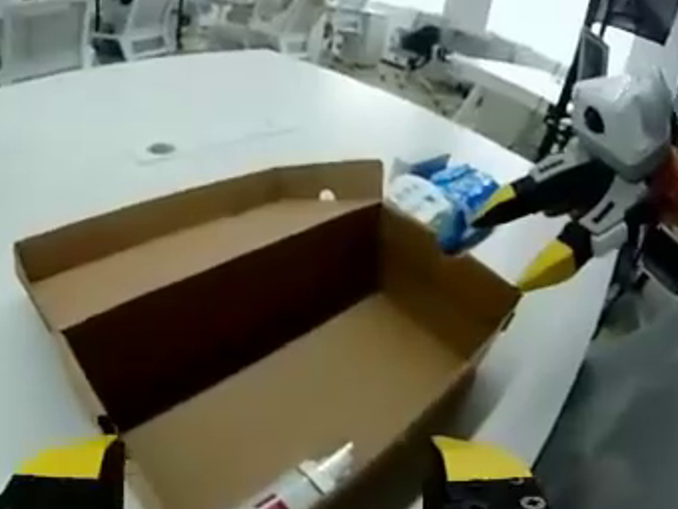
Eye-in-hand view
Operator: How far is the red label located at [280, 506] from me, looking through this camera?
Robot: Roughly 20.6cm.
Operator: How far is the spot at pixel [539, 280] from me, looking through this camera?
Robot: Roughly 27.8cm.
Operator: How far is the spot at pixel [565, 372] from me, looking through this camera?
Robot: Roughly 38.5cm.
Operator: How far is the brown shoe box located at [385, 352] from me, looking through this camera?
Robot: Roughly 35.4cm.
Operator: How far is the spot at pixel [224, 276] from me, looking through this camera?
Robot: Roughly 27.4cm.
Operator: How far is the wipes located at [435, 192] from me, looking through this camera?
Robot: Roughly 46.8cm.
